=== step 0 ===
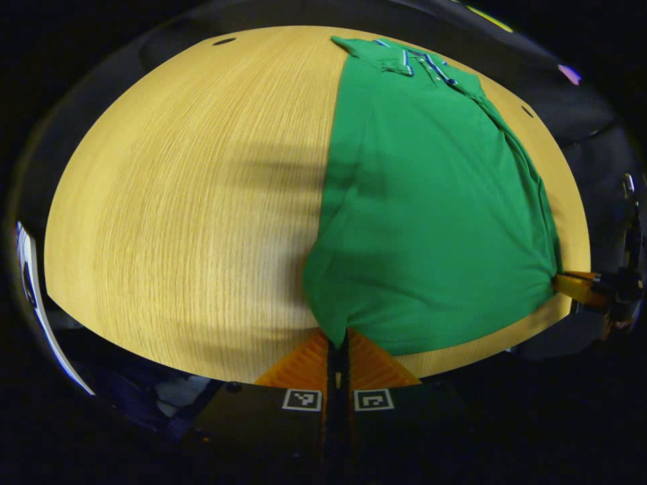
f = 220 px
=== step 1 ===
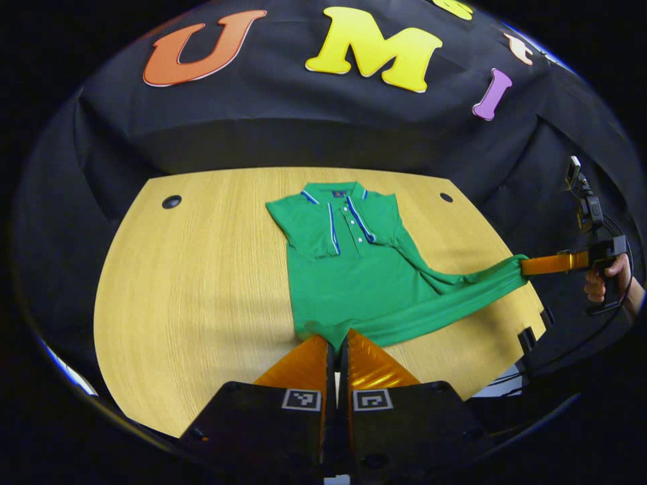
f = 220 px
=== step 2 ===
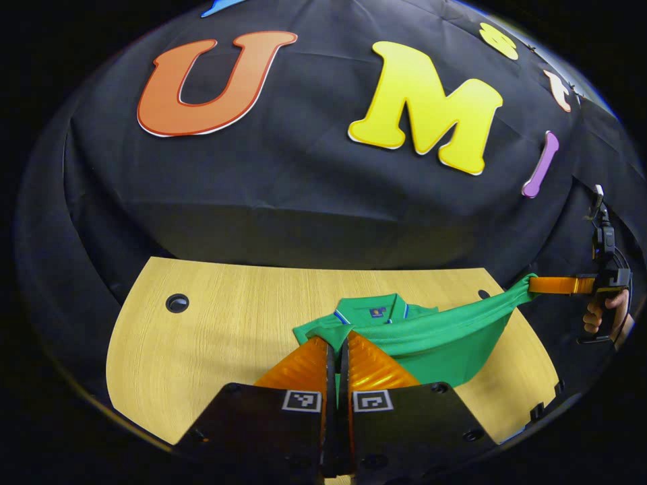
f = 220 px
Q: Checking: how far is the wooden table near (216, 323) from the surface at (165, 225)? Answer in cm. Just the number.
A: 26.9
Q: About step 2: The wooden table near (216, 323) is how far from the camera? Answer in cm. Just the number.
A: 34.5
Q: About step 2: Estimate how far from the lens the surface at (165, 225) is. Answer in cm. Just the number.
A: 39.1
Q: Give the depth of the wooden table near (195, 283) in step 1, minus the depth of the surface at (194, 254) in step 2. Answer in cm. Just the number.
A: -15.2
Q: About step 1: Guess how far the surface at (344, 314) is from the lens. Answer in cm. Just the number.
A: 31.2
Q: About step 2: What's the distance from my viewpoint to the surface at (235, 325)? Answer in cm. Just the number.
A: 35.2
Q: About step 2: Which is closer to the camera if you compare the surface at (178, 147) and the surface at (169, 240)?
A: surface at (178, 147)
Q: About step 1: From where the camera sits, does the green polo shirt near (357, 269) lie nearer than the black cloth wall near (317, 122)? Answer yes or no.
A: Yes
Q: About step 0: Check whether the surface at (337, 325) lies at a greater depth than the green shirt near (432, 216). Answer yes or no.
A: No
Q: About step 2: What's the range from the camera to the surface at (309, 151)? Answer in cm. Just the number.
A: 35.2
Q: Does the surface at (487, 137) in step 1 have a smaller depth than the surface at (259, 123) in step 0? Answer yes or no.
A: No
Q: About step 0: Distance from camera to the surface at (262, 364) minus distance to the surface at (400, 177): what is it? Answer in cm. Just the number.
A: -3.0
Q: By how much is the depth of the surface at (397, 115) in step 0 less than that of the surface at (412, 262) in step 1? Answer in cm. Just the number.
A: 23.0
